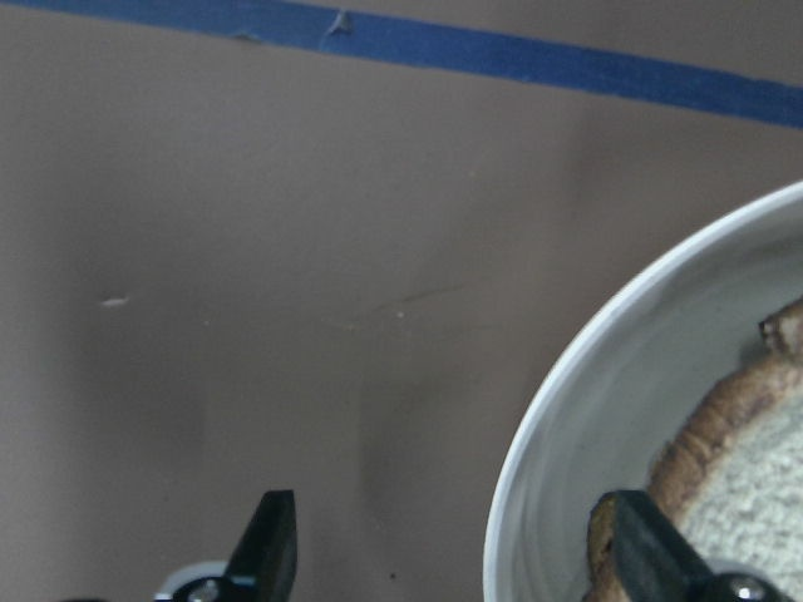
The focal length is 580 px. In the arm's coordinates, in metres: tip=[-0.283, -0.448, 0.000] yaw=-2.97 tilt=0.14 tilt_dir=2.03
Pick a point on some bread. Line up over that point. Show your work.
Bread: pixel (725, 482)
Where the gripper would land: (445, 487)
Offset right in the image: about 0.068 m
Offset up in the image: about 0.015 m
Image right, in the arm's axes = (cos(yaw), sin(yaw)) = (cos(-2.97), sin(-2.97)) = (-0.985, -0.171)
Image up, in the arm's axes = (-sin(yaw), cos(yaw)) = (0.171, -0.985)
Move = offset right * image right + offset up * image up = 0.068 * (-0.985, -0.171) + 0.015 * (0.171, -0.985) = (-0.064, -0.026) m
Goal = tip + move = (-0.283, -0.448) + (-0.064, -0.026) = (-0.347, -0.474) m
Length of the move = sqrt((-0.064)^2 + (-0.026)^2) = 0.069 m
Lined up before the move (within 0.02 m)? 0.069 >= 0.02, so no
